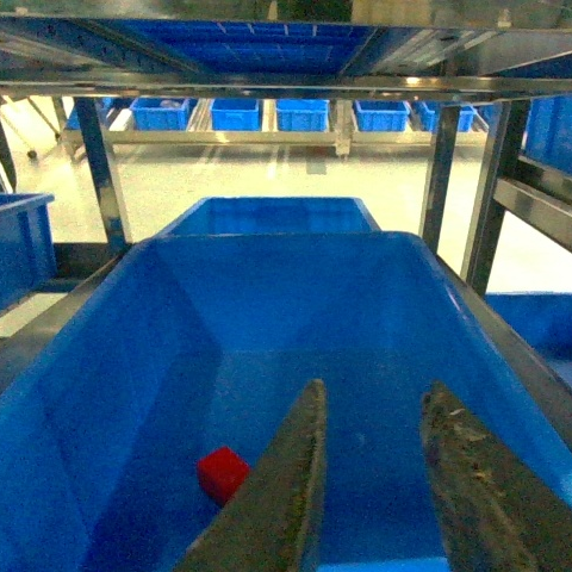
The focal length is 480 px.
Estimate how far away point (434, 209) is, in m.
0.974
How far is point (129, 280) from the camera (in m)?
0.473
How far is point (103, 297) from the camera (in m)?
0.413
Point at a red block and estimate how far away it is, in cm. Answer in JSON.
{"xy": [223, 473], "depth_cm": 40.2}
